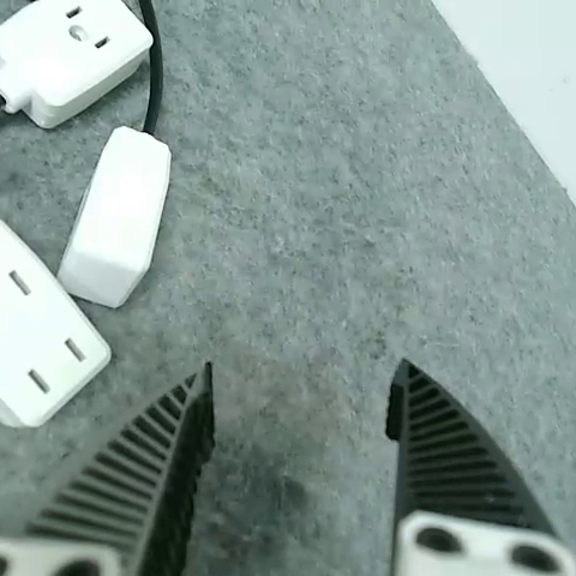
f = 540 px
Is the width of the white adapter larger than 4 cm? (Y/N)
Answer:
N
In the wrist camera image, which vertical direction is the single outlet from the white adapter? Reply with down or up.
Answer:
up
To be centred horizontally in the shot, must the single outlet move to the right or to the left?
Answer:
right
